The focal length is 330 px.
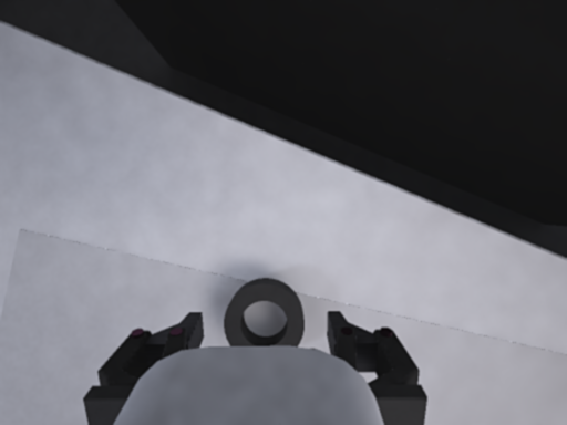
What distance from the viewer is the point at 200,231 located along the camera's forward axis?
0.806ft

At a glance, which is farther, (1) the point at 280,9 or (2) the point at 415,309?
(1) the point at 280,9

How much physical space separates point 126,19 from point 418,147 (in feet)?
3.170

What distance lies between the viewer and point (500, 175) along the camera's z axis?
30.95 inches

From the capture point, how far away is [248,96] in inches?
39.93

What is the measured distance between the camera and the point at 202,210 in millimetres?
245

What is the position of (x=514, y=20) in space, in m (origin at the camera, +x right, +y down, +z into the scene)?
(0.231, -0.193, 0.334)

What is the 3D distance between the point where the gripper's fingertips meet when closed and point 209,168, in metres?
0.134

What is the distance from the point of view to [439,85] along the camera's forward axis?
1.676 feet

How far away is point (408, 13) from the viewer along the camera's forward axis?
386 millimetres

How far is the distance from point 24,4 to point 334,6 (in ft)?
3.762

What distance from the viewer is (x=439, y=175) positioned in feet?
3.283

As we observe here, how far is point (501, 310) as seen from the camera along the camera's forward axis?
9.67 inches

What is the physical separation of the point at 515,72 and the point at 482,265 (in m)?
0.301

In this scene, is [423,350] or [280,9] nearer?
[423,350]

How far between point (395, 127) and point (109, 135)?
65.8 cm

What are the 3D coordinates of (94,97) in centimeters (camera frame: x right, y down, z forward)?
(-13.8, -8.4, 24.4)

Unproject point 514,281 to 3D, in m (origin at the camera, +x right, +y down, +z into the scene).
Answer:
(0.170, 0.051, 0.245)

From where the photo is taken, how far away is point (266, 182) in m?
0.244

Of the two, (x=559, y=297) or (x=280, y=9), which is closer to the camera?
(x=559, y=297)

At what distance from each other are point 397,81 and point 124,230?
19.23 inches

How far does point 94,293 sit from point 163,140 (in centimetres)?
12.5

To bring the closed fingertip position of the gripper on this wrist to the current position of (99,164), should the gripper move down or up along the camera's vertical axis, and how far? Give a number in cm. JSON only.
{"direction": "up", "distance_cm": 8.5}

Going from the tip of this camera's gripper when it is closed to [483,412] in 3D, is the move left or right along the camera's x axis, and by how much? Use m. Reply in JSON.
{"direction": "right", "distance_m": 0.156}

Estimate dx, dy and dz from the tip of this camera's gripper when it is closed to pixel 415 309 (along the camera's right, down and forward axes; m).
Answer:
(0.106, 0.022, 0.097)
